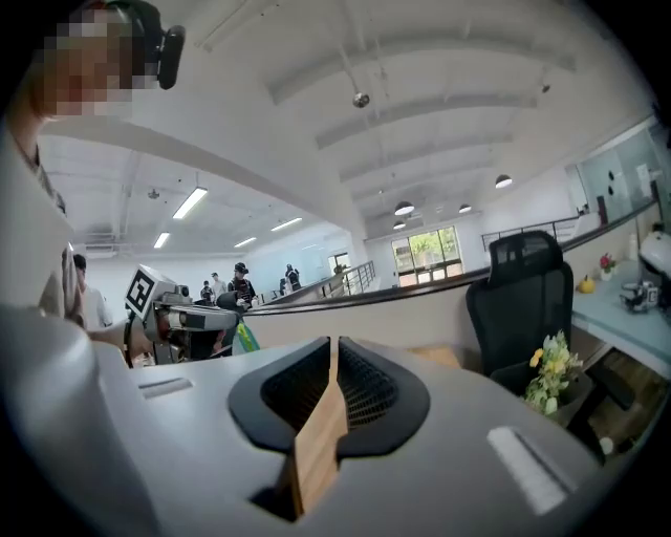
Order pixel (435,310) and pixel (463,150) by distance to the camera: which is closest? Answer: pixel (435,310)
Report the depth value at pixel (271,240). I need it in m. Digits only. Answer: 6.27
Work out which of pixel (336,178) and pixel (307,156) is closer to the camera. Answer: pixel (307,156)
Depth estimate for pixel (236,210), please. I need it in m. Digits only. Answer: 4.59
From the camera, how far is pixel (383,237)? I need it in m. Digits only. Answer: 6.52
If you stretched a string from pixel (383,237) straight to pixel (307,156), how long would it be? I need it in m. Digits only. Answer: 4.76
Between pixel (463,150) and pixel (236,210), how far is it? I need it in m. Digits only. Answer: 7.37
